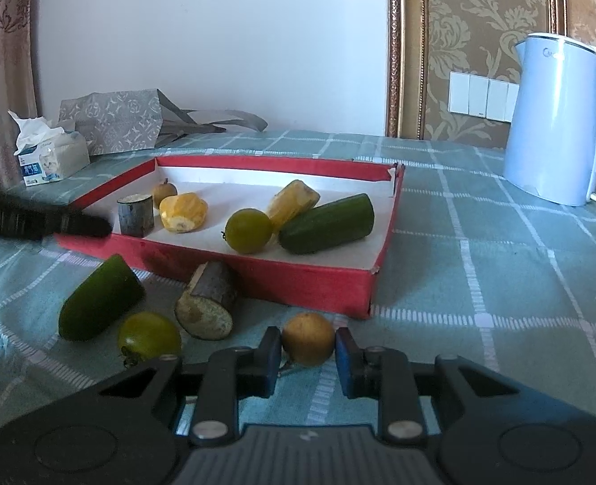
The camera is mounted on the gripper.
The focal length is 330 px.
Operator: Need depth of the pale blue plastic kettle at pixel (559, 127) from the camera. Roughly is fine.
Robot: 32 cm, roughly.
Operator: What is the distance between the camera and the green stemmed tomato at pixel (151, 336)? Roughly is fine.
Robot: 15 cm, roughly.
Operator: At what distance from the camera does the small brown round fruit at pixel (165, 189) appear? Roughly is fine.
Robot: I'd say 32 cm.
